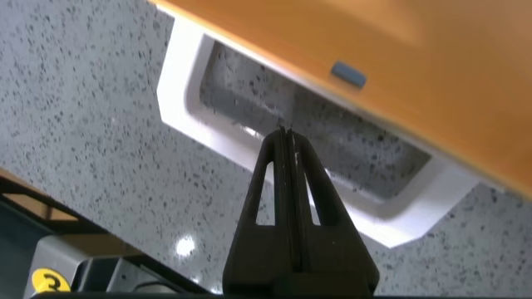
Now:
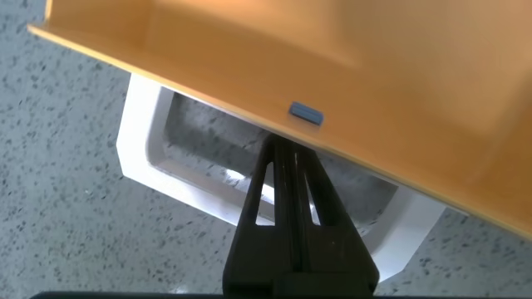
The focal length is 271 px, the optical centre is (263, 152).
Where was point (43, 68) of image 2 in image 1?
out of view
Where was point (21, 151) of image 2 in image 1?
[60, 31]
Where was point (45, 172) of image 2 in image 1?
[85, 56]
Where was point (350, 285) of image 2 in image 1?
on the gripper
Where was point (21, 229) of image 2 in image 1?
[59, 120]
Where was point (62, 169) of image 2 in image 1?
[103, 54]
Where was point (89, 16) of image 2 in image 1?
out of view
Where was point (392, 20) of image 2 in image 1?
out of view
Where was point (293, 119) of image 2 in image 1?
moved
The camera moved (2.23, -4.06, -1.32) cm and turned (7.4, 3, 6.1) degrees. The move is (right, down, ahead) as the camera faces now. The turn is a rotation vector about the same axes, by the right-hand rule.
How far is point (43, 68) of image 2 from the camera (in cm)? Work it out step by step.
In image 1: out of view, so can't triangulate
Depth by eye ~ 16.8 cm
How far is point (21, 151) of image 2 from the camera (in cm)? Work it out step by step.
In image 1: (60, 31)
Lens distortion: small
Corrected for the turn = (60, 31) rotated by (-7.4, -3, -6.1) degrees = (36, 89)
Disparity in y = 89 - 151 = -62 px
Pixels from centre = 89 - 152 = -63 px
Depth = (focal length * move down - pixels from centre * move ahead) / disparity = (271 * (-4.06) - (-63) * (-1.32)) / (-62) = (-1100.26 - 83.16) / (-62) = -1183.42 / (-62) = 19.1 cm
